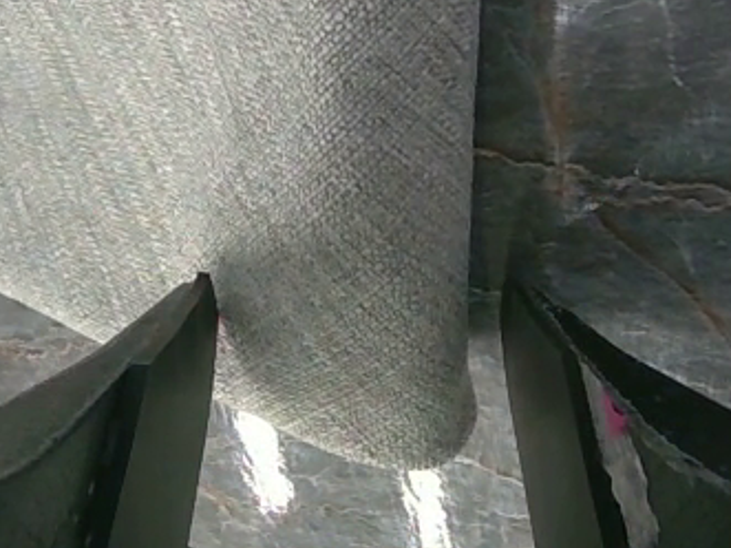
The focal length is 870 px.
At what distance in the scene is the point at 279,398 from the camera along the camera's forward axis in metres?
0.159

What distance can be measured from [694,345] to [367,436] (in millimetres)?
57

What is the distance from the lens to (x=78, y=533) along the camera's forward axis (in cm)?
8.2

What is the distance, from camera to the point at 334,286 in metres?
0.143

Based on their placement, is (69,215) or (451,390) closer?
(451,390)

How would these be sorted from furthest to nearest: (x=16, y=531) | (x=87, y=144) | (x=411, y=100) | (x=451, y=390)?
1. (x=87, y=144)
2. (x=451, y=390)
3. (x=411, y=100)
4. (x=16, y=531)

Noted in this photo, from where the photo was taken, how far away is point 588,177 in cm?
13.3

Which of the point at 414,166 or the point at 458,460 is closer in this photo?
the point at 414,166

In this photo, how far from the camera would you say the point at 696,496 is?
67 mm

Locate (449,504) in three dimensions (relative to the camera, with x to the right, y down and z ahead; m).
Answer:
(0.018, 0.049, 0.193)

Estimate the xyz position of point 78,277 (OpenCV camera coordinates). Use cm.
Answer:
(-6.0, 0.0, 18.2)

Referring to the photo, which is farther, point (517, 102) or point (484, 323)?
point (484, 323)

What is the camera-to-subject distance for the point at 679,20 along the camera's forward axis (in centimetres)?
11.3

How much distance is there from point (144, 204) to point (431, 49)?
72 millimetres

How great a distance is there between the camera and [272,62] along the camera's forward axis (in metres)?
0.134

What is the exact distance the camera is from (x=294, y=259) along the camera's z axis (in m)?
0.144

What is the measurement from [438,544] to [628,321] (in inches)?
3.32

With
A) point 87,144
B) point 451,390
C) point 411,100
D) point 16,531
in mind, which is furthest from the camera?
point 87,144

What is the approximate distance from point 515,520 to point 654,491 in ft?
0.366

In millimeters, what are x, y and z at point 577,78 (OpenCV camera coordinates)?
(31, -29, 125)

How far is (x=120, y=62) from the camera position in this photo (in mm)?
160

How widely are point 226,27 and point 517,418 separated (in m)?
0.080

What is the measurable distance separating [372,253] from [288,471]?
0.333 feet
